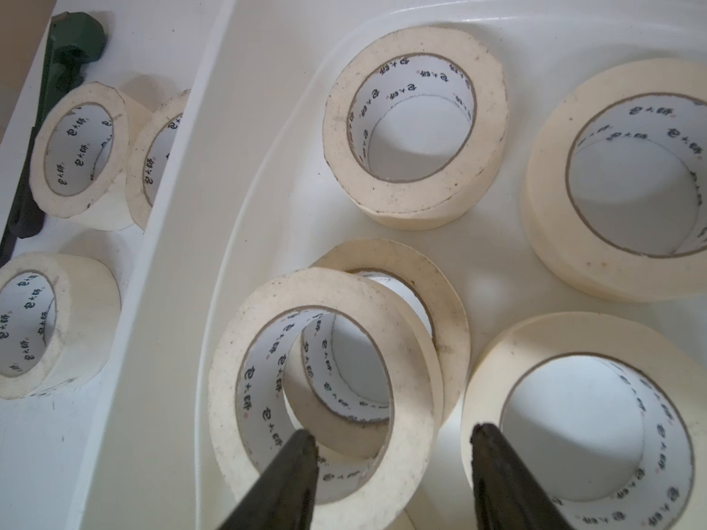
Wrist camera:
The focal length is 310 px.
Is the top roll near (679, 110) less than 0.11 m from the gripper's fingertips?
nope
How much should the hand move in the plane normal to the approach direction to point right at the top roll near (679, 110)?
right: 0.156 m, then up: 0.086 m
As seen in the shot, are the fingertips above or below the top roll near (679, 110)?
below
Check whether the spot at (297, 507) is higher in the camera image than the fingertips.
nope
